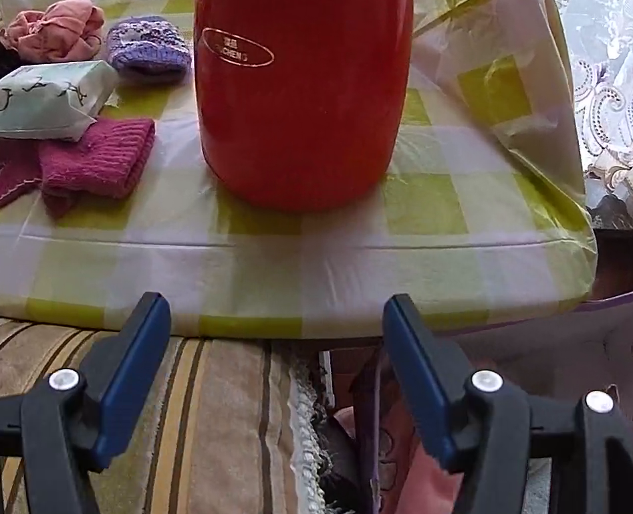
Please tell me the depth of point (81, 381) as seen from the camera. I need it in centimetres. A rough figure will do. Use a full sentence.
Point (81, 381) appears at a camera distance of 7 cm.

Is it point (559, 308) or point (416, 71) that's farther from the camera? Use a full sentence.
Given point (559, 308) and point (416, 71), the farther one from the lens is point (416, 71).

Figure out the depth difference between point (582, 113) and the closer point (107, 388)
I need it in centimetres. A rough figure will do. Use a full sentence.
The depth gap between point (107, 388) and the farther point (582, 113) is 67 cm.

